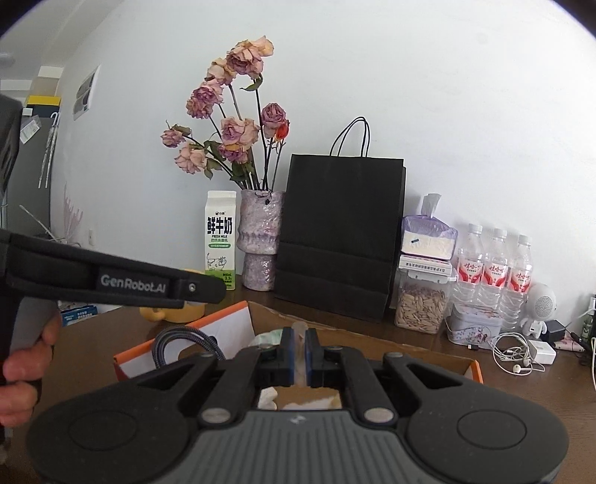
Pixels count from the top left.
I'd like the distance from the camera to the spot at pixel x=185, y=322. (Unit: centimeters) ~46.4 centimeters
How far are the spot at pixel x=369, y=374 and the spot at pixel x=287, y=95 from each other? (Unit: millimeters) ~767 millimeters
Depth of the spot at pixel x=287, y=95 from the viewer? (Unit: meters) ~0.650 meters
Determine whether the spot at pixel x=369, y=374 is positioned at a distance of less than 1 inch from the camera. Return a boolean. False
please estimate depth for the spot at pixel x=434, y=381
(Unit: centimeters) ~7.1 centimeters
